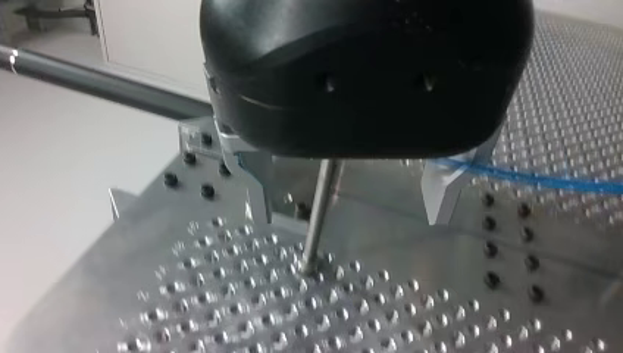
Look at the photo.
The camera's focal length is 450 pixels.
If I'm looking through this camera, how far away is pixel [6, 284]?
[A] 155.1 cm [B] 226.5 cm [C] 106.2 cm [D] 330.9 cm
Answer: [C] 106.2 cm
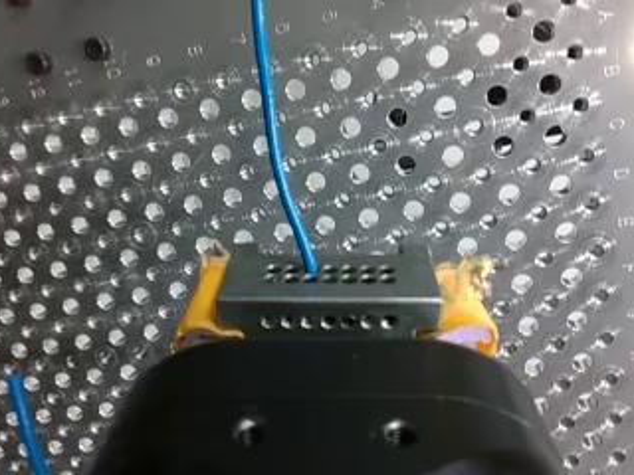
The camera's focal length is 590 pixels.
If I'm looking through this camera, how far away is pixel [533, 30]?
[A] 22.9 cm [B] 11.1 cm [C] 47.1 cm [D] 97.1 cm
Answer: [A] 22.9 cm
